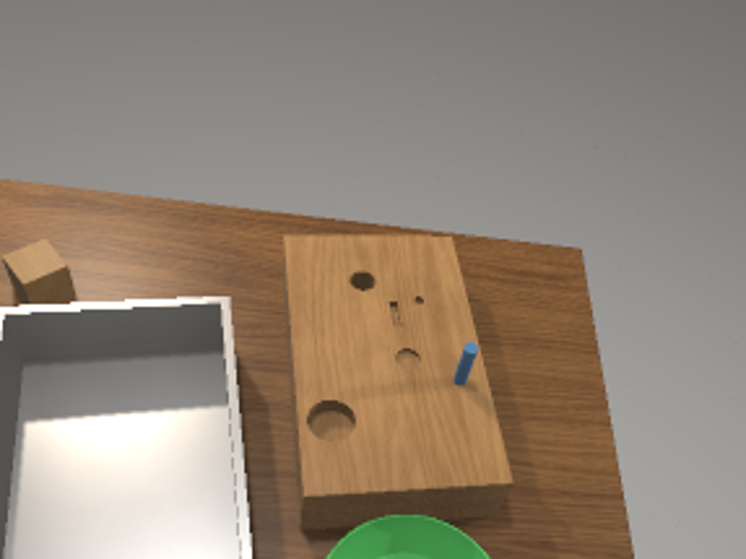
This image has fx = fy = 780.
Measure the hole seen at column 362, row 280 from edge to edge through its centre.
1.9 centimetres
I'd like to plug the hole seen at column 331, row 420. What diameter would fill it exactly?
3.0 centimetres
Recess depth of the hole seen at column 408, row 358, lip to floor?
0.4 centimetres
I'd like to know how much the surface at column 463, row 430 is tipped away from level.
0 degrees
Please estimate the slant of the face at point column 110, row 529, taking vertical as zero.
90 degrees
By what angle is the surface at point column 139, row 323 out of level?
90 degrees
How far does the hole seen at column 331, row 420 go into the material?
1.2 centimetres
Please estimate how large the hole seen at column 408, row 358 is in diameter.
1.7 centimetres
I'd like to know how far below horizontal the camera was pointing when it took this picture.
47 degrees
